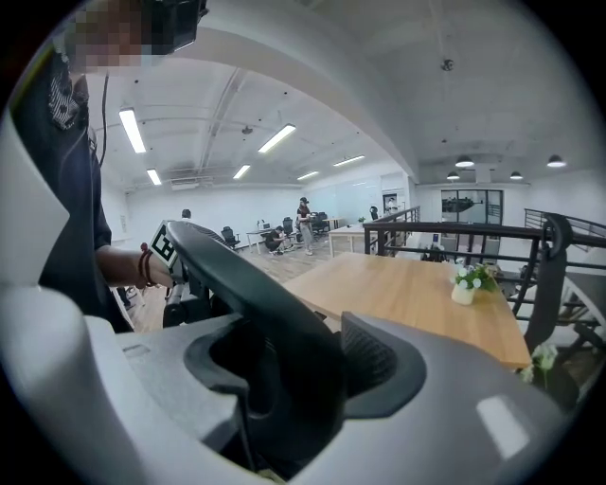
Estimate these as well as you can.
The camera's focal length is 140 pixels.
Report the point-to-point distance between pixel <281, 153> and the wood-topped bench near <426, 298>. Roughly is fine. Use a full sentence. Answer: The Euclidean distance from pixel <281, 153> to the wood-topped bench near <426, 298> measures 5.7 m.
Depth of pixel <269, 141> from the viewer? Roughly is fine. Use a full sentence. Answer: The range from the camera to pixel <269, 141> is 2.6 m.
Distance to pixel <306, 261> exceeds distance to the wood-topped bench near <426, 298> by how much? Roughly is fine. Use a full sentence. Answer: In this image, pixel <306, 261> is behind the wood-topped bench near <426, 298> by roughly 3.0 m.
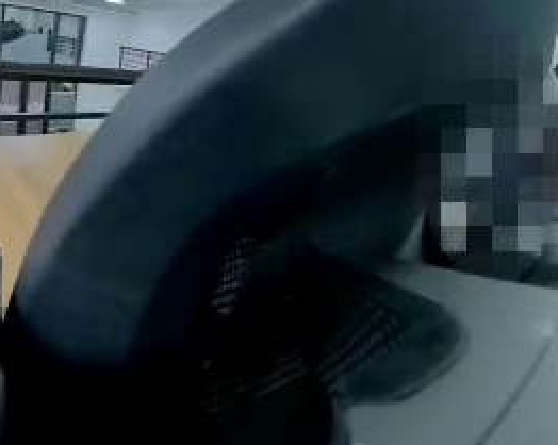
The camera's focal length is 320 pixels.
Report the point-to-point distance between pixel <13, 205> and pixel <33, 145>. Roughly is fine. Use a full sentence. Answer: The Euclidean distance from pixel <13, 205> to pixel <33, 145> measures 0.4 m.
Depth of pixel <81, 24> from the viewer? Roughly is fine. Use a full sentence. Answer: The range from the camera to pixel <81, 24> is 5.0 m.
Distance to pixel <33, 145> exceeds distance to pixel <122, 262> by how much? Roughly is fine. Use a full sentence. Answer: In this image, pixel <33, 145> is behind pixel <122, 262> by roughly 0.8 m.
